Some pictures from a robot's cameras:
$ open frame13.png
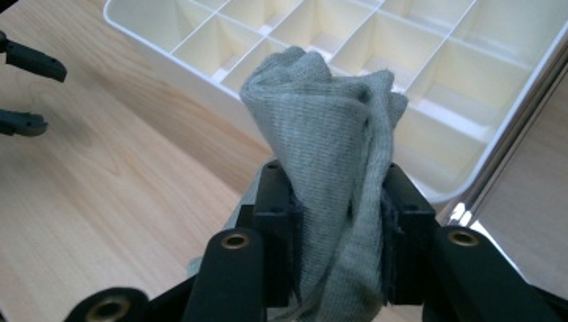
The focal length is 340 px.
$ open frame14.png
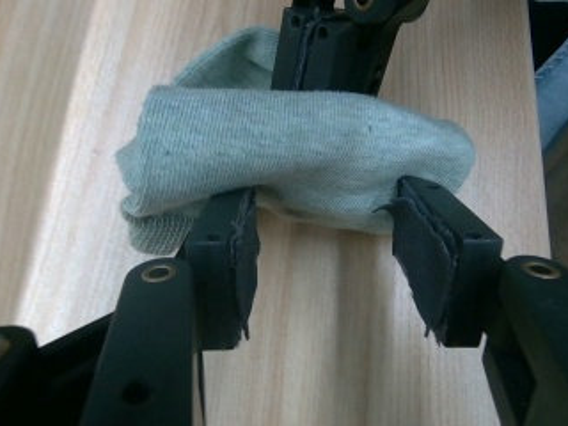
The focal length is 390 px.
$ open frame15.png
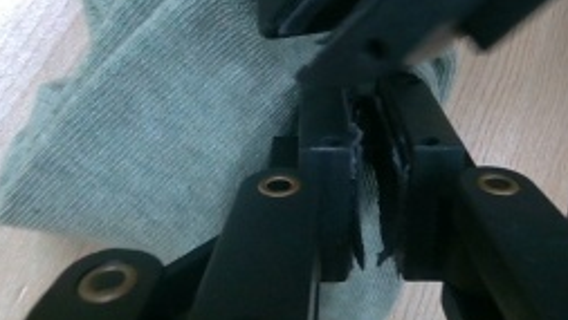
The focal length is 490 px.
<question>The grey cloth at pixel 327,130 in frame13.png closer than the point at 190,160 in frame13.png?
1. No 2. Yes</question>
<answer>2. Yes</answer>
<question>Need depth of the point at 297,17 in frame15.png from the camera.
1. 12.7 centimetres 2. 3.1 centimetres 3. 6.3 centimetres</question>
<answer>3. 6.3 centimetres</answer>
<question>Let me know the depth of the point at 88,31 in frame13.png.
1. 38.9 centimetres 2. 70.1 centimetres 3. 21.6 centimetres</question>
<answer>1. 38.9 centimetres</answer>
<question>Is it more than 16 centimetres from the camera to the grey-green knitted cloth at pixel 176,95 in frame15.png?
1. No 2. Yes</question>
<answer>1. No</answer>
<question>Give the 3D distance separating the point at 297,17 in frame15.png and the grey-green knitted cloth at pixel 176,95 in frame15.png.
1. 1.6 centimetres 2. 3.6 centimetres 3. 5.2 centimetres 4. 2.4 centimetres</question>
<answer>2. 3.6 centimetres</answer>
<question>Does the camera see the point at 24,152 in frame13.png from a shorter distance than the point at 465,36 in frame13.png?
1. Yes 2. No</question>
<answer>2. No</answer>
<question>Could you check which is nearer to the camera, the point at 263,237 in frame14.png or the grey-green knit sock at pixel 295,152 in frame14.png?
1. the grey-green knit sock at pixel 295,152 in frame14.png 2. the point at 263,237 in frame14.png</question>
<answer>1. the grey-green knit sock at pixel 295,152 in frame14.png</answer>
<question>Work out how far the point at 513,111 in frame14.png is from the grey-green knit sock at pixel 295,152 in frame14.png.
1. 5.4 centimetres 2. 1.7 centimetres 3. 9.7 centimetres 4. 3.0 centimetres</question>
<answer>3. 9.7 centimetres</answer>
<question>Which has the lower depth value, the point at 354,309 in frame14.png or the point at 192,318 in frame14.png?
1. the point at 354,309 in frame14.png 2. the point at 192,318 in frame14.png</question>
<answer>2. the point at 192,318 in frame14.png</answer>
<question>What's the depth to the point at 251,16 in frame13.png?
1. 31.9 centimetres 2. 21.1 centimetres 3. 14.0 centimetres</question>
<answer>1. 31.9 centimetres</answer>
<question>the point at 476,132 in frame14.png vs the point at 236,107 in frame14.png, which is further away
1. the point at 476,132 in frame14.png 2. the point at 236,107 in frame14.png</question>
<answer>1. the point at 476,132 in frame14.png</answer>
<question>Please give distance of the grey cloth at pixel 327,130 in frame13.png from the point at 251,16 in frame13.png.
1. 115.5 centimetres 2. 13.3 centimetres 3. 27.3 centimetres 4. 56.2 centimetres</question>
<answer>3. 27.3 centimetres</answer>
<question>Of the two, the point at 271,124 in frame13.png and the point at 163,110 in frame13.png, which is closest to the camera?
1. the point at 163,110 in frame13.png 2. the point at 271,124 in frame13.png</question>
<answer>2. the point at 271,124 in frame13.png</answer>
